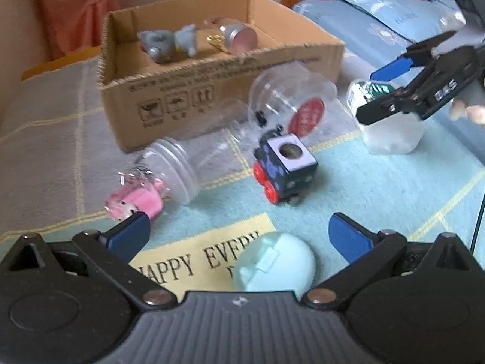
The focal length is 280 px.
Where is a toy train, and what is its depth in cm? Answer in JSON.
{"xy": [286, 167], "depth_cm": 18.4}
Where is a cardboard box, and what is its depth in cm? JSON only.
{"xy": [205, 62], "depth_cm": 21.9}
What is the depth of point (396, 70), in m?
0.271
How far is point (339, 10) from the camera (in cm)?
91.6
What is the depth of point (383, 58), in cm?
67.2
